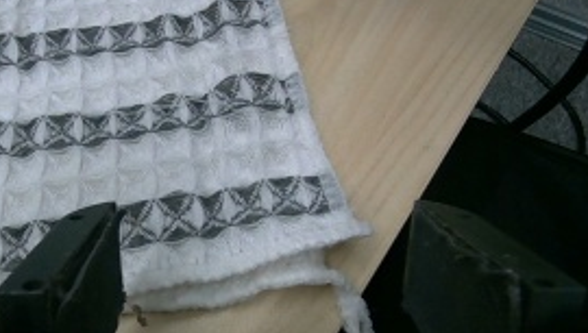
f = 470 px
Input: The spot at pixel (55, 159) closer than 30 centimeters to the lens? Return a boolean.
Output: True
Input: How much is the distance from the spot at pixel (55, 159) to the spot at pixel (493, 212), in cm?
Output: 19.4 centimeters
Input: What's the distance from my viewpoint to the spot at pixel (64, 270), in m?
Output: 0.064 meters
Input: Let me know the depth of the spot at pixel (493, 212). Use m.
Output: 0.234 meters
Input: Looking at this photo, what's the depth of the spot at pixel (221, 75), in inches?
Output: 5.6 inches
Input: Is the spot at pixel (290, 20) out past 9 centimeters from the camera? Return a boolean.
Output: True
